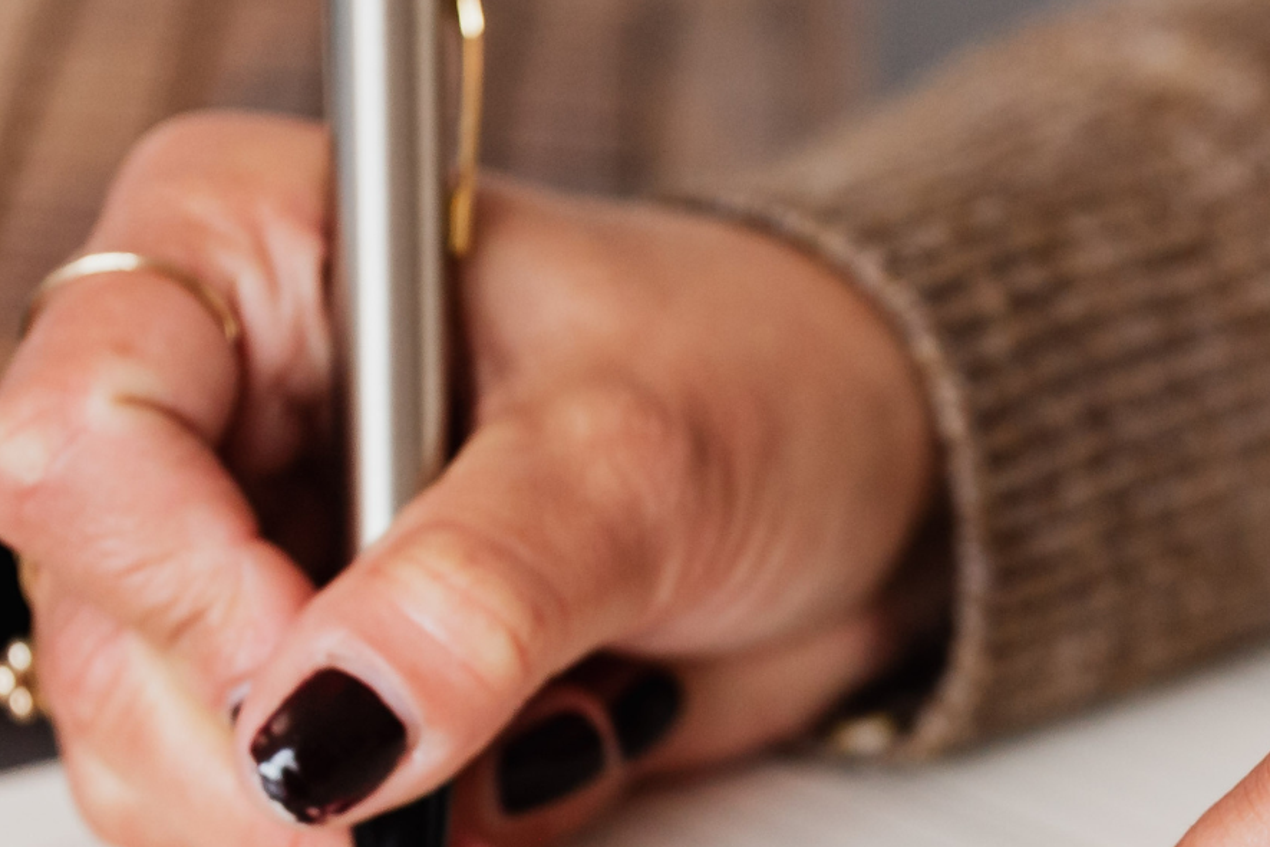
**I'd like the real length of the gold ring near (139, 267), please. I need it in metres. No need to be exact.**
0.02

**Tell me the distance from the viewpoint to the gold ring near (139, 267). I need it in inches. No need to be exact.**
12

